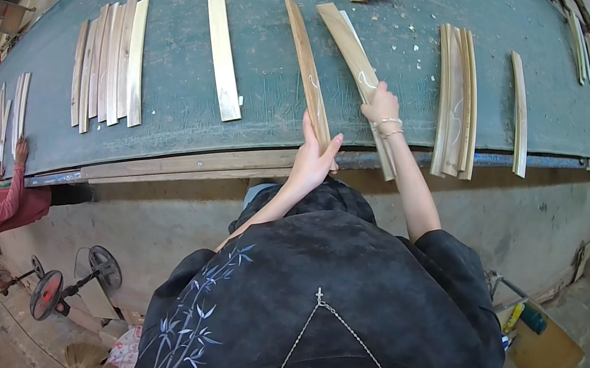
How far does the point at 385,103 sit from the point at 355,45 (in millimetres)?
157

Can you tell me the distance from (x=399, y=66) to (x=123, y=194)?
1.679 meters

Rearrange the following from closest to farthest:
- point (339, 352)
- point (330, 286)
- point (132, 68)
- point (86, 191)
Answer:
point (339, 352)
point (330, 286)
point (132, 68)
point (86, 191)

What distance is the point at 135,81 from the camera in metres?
0.498

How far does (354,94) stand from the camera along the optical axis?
0.508 meters

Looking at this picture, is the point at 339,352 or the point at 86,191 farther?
the point at 86,191

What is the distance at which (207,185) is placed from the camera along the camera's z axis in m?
1.321

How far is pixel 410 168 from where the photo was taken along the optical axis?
0.362 meters

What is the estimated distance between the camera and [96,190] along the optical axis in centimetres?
129.6

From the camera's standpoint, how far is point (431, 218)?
0.337 metres

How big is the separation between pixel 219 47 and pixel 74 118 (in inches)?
22.06

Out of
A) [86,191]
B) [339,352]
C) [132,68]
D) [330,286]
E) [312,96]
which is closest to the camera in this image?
[339,352]

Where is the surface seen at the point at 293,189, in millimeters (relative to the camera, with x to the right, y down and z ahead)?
(-3, 8, 351)

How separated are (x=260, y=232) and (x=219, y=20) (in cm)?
52.8

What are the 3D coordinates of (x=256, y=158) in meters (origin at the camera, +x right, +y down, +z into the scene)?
(-0.083, -0.057, 0.519)

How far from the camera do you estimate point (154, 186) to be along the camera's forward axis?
1312 mm

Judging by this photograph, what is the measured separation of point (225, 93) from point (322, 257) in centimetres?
43.1

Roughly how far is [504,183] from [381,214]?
1.019 m

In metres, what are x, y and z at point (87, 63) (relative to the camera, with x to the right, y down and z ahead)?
(-0.674, -0.402, 0.492)

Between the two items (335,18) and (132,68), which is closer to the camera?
(335,18)

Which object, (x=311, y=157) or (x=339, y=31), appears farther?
(x=339, y=31)

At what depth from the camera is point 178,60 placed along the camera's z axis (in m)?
0.506

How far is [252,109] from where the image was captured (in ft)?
1.688
